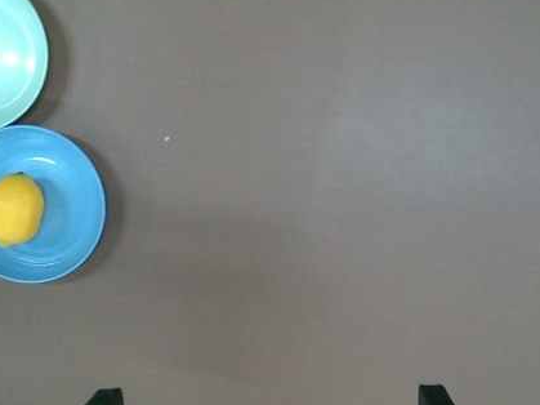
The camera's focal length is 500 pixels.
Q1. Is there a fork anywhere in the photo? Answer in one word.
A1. No

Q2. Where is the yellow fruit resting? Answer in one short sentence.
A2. It is resting on the blue plate.

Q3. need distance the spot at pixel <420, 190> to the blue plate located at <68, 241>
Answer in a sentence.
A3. The actual distance between the spot at pixel <420, 190> and the blue plate located at <68, 241> is close to 45.8 cm.

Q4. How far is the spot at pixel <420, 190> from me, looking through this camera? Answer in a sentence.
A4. The scene depth at the spot at pixel <420, 190> is 62.7 cm.

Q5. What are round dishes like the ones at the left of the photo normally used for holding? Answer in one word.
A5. Food

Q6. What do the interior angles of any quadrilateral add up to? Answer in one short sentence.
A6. They add up to 360 degrees.

